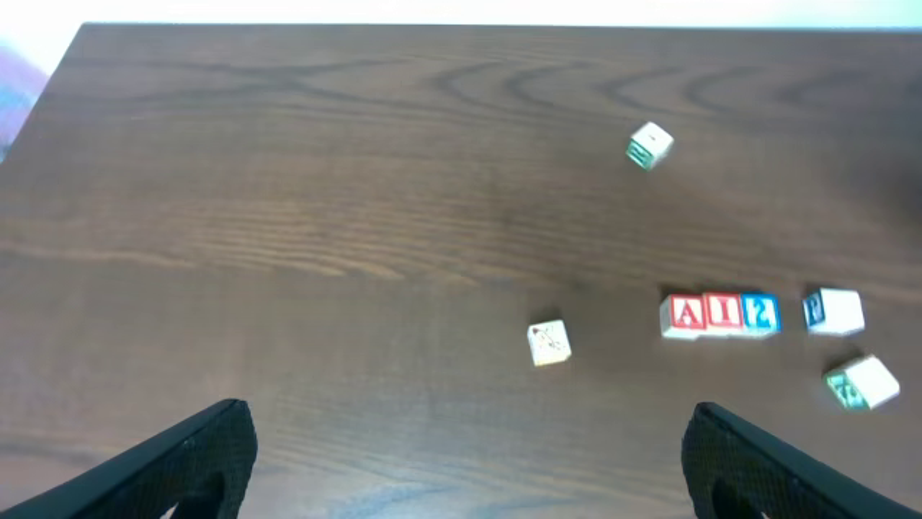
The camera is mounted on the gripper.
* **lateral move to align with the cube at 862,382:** 31.8 cm to the right
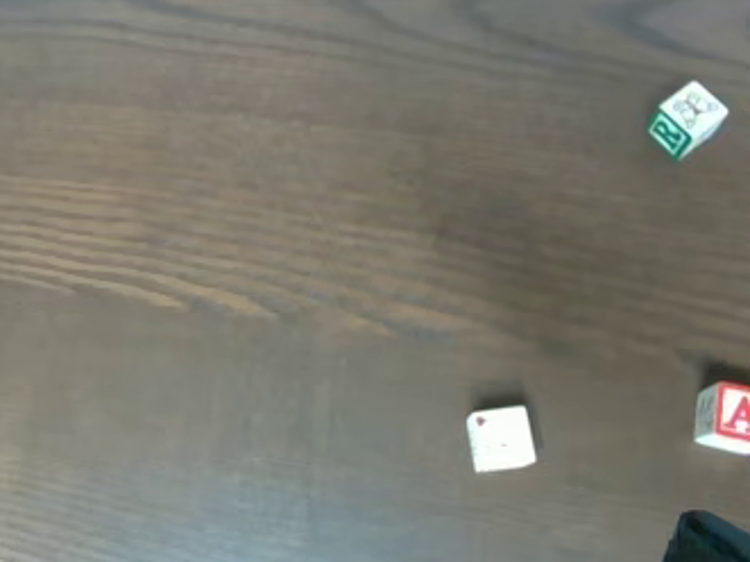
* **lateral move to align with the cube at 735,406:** 22.4 cm to the right
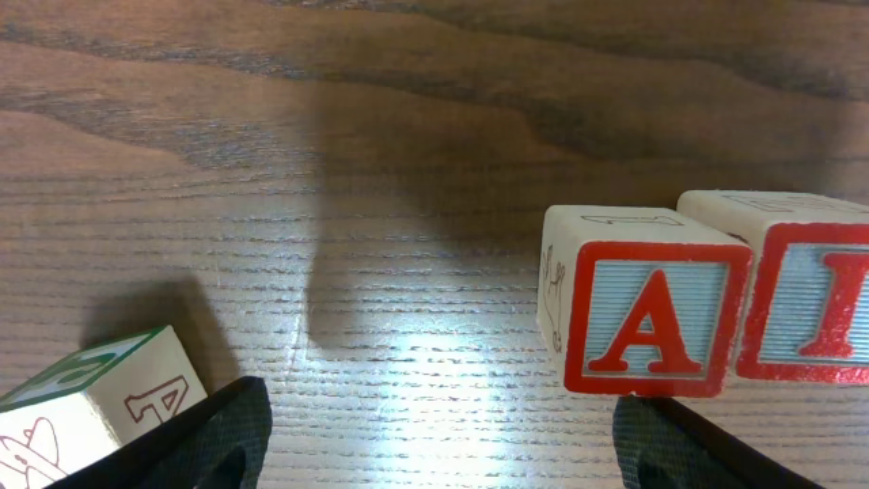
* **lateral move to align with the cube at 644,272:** 3.6 cm to the right
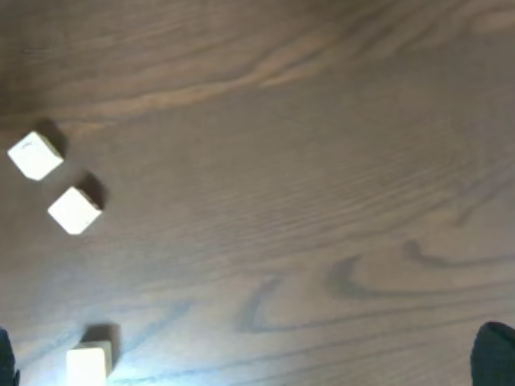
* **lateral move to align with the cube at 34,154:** 18.0 cm to the left
